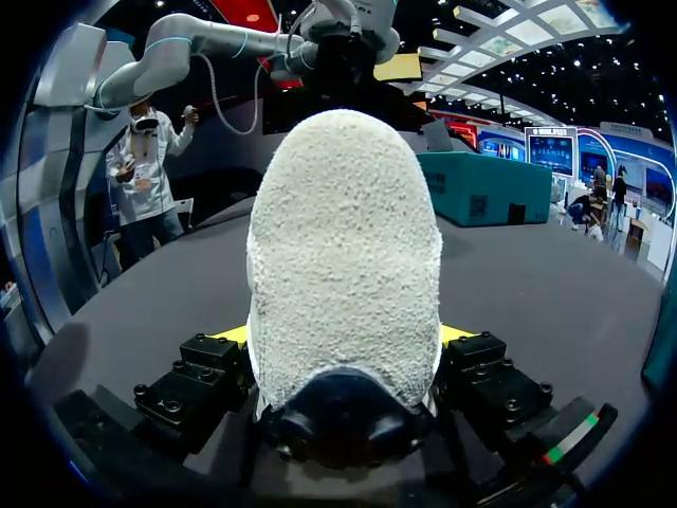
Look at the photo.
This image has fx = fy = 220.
From the viewpoint of this photo, the point at 519,216 is 379 millimetres away.
From the viewpoint of this photo, the point at 365,118 is 68 millimetres away.
From the viewpoint of this photo, the point at 440,133 is 742 millimetres away.
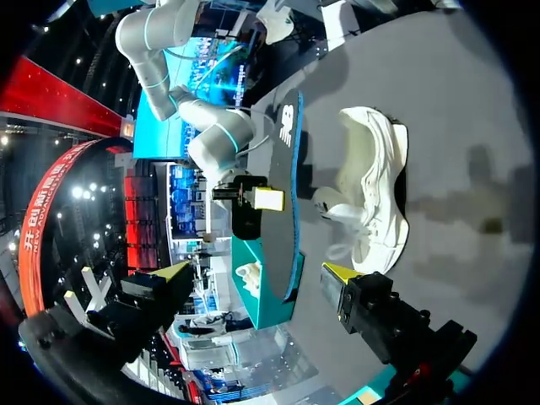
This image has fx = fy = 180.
From the viewpoint of this photo, the point at 181,143 is 2001 millimetres away.
From the viewpoint of this photo, the point at 131,239 is 5317 millimetres away.
From the viewpoint of this photo, the point at 380,243 is 222 millimetres away.
